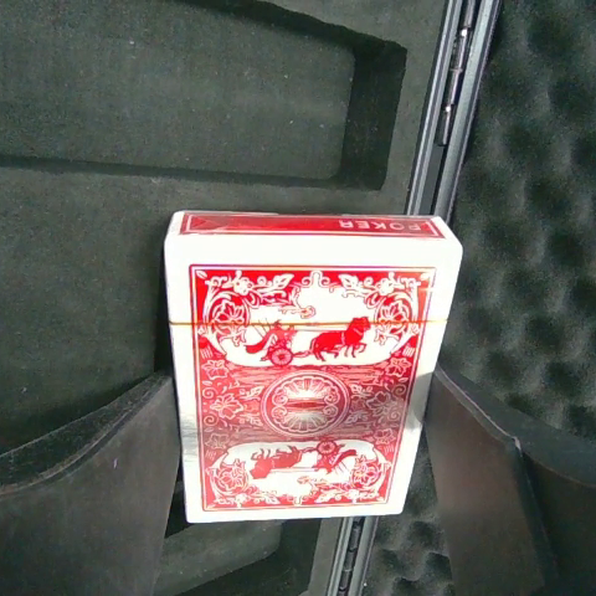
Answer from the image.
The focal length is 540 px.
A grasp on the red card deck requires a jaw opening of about 6 cm.
